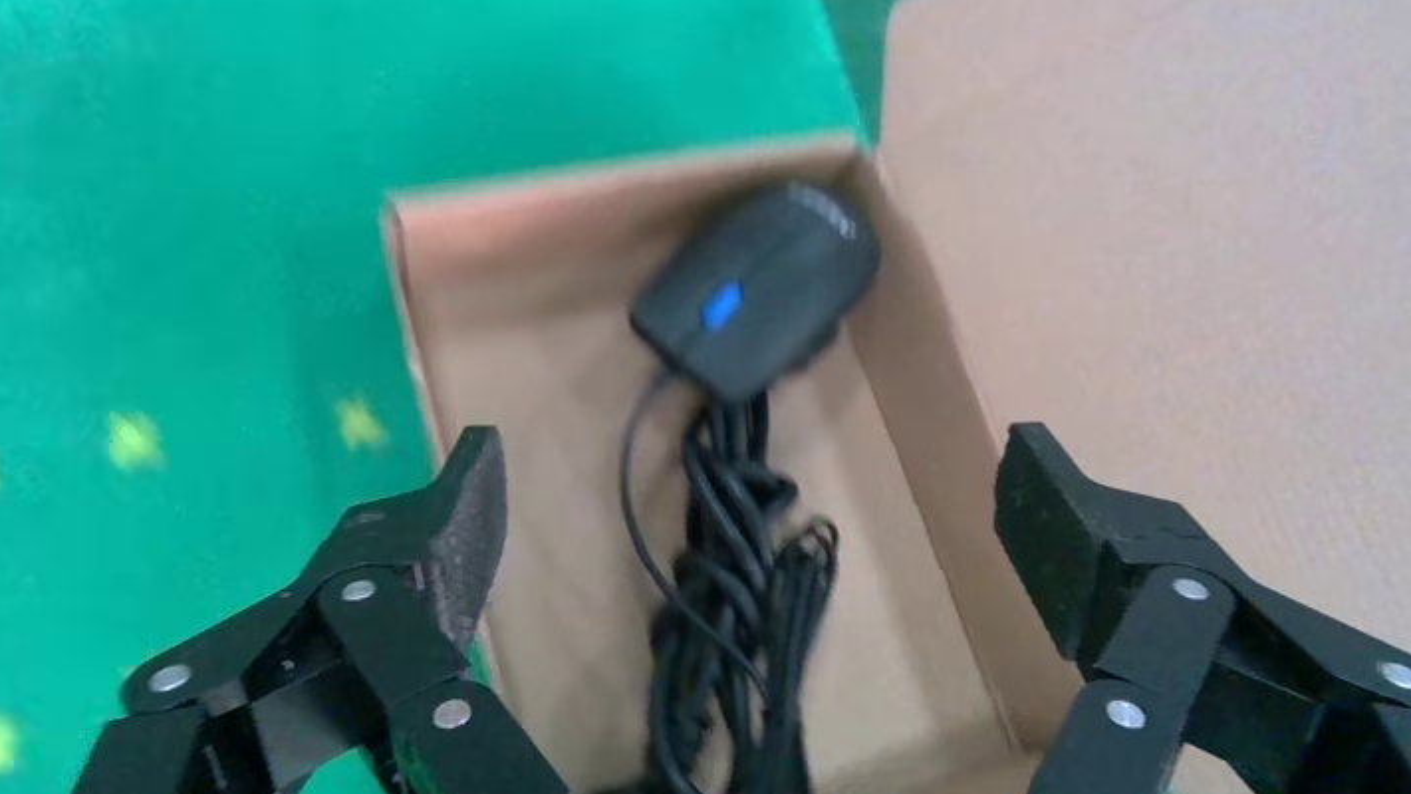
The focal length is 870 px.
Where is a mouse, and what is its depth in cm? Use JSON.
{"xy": [741, 310], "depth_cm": 31.0}
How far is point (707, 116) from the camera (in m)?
0.385
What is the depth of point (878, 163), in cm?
31.4
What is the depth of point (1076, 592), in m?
0.121
